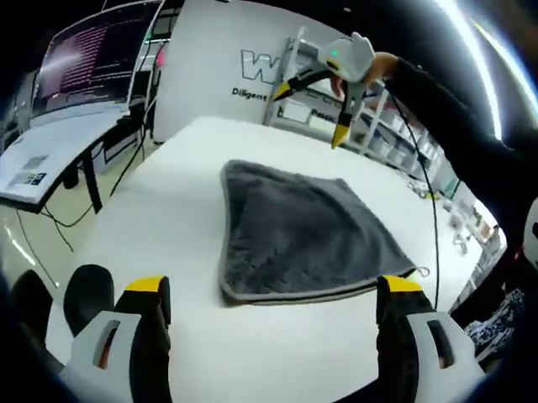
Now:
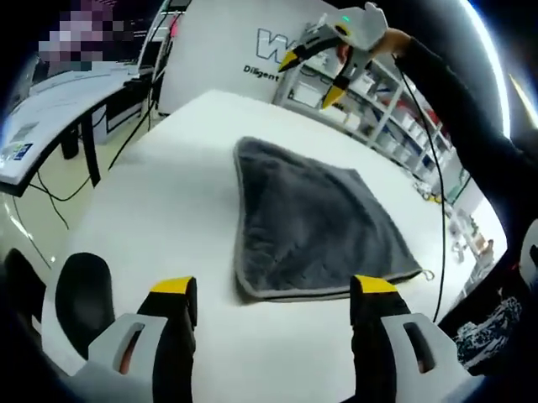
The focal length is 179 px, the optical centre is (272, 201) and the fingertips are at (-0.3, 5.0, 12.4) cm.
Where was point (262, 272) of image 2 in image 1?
[240, 276]
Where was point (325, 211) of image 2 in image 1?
[309, 221]
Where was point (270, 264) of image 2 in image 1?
[247, 269]
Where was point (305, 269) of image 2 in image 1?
[285, 274]
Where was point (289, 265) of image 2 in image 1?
[269, 271]
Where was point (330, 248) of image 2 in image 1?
[313, 254]
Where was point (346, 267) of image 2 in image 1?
[330, 270]
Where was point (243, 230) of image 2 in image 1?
[228, 243]
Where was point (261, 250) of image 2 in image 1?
[240, 258]
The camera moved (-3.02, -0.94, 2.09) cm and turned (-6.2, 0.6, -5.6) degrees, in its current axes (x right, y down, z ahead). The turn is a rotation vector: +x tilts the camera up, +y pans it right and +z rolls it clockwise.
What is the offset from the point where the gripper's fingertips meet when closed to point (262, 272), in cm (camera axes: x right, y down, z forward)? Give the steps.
Match in image 1: (240, 276)
Lens distortion: too large to triangulate
Depth by eye ≈ 16.2 cm
Right of the camera ≈ -0.9 cm
Down from the camera ≈ 6.8 cm
Offset = (right, down, depth) - fingertips = (-0.9, 6.8, 16.2) - (-0.3, 5.0, 12.4) = (-0.6, 1.8, 3.8) cm
Would closing now pinch that exact spot? no
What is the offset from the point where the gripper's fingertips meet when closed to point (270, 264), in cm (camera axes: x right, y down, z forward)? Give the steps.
Match in image 1: (247, 269)
Lens distortion: small
Without the rotation = (247, 269) rotated by (6.2, -0.6, 5.6) degrees = (241, 245)
Shift in x = 241 - 270 = -29 px
Pixels from centre = 241 - 272 = -31 px
Depth = (focal length × move right - pixels from centre × move ahead) / shift = (179 × (-3.02) - (-31) × 2.09) / (-29) = (-540.58 - (-64.79)) / (-29) = -475.79 / (-29) = 16.4 cm
Right of the camera ≈ -0.2 cm
Down from the camera ≈ 6.0 cm
Offset = (right, down, depth) - fingertips = (-0.2, 6.0, 16.4) - (-0.3, 5.0, 12.4) = (0.1, 1.0, 4.0) cm
Would closing now pinch that exact spot? no
